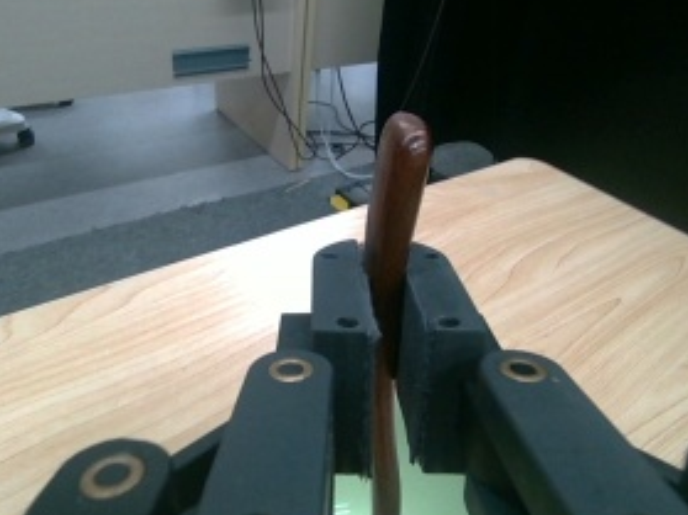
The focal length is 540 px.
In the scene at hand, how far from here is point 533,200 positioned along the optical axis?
1.573ft

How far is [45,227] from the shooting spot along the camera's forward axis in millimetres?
1335

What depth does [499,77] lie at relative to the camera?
148.1 centimetres

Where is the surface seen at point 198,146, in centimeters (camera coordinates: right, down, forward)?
(-49.2, -37.5, 178.0)

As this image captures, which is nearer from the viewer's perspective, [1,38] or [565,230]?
[565,230]

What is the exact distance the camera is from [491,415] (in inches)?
2.70

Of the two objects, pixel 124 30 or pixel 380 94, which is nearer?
pixel 124 30

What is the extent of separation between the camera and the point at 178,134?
1.84m

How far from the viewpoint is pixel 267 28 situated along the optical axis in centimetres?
141.1

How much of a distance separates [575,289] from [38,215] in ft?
4.56

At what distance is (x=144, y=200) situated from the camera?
1481 mm

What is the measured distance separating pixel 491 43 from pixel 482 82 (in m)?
0.11

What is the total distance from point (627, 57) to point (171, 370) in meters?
1.22

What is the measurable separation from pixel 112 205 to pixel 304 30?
717 millimetres

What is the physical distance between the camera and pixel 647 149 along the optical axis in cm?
118.1

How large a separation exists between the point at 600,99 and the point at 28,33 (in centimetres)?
127.5

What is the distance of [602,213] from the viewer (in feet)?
1.56

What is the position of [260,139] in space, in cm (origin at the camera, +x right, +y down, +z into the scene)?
(-28.5, -40.1, 179.5)

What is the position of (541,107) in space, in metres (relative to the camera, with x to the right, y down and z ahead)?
(0.503, -0.386, 1.384)

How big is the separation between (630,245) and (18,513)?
1.456ft

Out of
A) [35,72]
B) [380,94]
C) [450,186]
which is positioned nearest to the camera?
[450,186]

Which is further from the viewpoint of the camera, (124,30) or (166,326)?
(124,30)

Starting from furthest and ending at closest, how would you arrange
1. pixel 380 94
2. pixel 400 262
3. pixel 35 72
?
pixel 380 94, pixel 35 72, pixel 400 262
